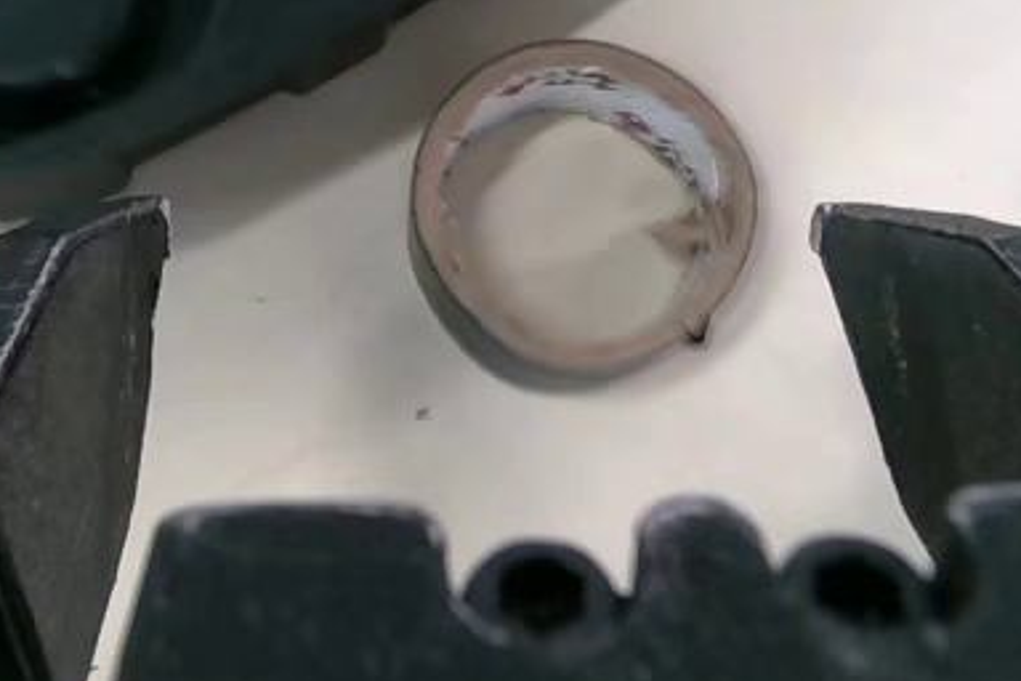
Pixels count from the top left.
The small grey tape roll is at a depth of 15.5 centimetres.
The real-world width of the small grey tape roll is close to 5.0 centimetres.
